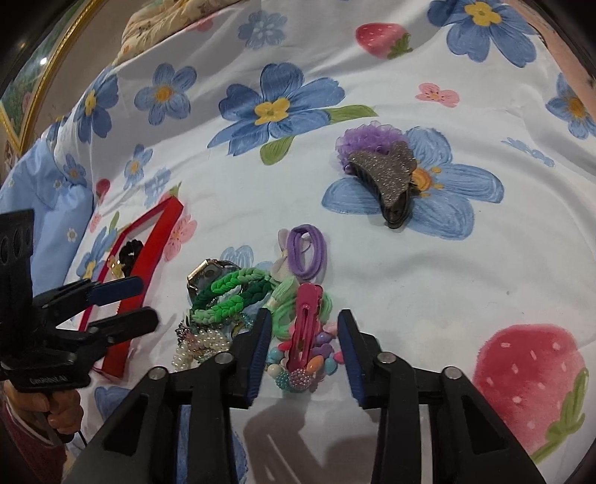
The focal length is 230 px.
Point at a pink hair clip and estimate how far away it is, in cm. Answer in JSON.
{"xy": [307, 324], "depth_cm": 14.2}
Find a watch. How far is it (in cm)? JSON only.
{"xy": [207, 274], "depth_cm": 20.5}
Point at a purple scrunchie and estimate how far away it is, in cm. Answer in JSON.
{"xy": [367, 138], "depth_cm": 21.5}
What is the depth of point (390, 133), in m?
0.20
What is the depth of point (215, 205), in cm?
28.8
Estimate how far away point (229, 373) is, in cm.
7.2
